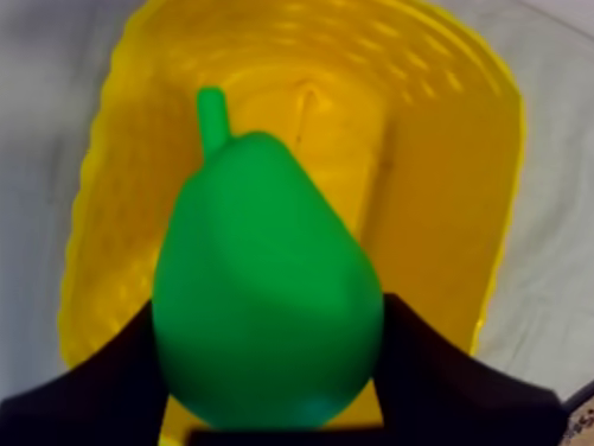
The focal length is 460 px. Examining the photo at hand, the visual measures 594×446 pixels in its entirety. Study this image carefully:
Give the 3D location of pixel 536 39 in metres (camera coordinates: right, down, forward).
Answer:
(0.192, -0.144, 0.307)

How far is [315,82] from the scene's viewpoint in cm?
28.6

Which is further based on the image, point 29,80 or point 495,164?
point 29,80

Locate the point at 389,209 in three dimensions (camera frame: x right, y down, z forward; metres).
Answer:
(0.060, -0.009, 0.294)

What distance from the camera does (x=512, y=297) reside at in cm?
31.8

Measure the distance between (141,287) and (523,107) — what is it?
215 mm

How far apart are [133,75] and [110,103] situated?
18 millimetres

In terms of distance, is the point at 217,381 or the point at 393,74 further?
the point at 393,74

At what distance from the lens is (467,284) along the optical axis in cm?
21.0

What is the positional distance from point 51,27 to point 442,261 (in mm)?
305

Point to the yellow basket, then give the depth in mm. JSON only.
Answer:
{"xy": [438, 178], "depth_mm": 249}

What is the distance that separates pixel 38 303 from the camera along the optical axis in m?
0.291

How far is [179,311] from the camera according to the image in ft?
0.361

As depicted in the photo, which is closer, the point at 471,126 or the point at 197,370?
the point at 197,370

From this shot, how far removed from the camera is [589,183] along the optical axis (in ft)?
1.043

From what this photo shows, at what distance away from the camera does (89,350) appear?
19.2 cm

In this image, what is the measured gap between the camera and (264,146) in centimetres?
12.1

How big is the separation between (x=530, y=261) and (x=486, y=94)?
167mm
